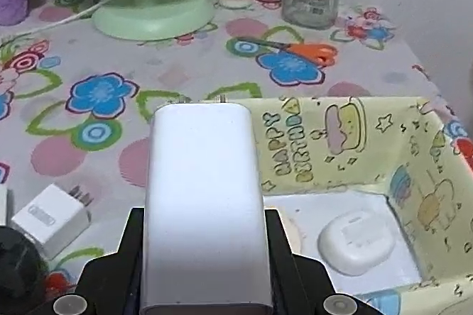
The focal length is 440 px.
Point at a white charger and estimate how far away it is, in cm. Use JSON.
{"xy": [205, 216], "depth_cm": 9.4}
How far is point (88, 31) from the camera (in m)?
0.58
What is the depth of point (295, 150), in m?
0.30
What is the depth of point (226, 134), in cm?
10.9
